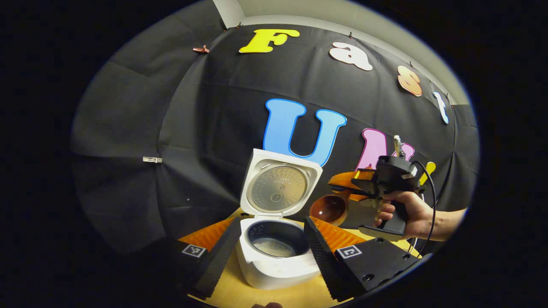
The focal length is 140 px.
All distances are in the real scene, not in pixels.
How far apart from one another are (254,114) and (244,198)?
0.382 metres

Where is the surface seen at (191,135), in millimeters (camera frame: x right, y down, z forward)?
(-413, -108, 594)

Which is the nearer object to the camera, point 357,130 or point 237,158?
point 357,130

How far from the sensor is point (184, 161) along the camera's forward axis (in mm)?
588

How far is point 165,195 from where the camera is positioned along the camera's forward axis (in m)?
0.512

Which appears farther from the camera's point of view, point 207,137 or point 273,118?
point 207,137

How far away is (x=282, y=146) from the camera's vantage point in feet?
1.843

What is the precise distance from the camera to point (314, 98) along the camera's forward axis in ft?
1.673

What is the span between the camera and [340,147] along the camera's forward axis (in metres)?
0.529

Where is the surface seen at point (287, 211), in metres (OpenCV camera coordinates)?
(0.052, 0.243, 0.467)

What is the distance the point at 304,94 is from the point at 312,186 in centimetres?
41.5

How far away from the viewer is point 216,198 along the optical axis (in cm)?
69.6

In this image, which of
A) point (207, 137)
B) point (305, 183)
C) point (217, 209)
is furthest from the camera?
point (217, 209)

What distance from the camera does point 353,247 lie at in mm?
60

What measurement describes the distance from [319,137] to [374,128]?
267 millimetres

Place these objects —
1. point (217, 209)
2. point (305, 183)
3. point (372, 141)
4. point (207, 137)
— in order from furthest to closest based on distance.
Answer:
point (217, 209)
point (207, 137)
point (372, 141)
point (305, 183)

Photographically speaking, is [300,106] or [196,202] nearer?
[300,106]

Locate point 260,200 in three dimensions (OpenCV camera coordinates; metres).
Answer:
(-0.045, 0.173, 0.421)

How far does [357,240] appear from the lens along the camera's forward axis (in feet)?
0.240

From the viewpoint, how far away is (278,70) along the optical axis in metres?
0.510

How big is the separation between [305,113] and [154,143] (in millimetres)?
693

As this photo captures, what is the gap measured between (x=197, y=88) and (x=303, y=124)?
0.569 metres

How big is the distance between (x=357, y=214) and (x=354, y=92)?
72.0 cm
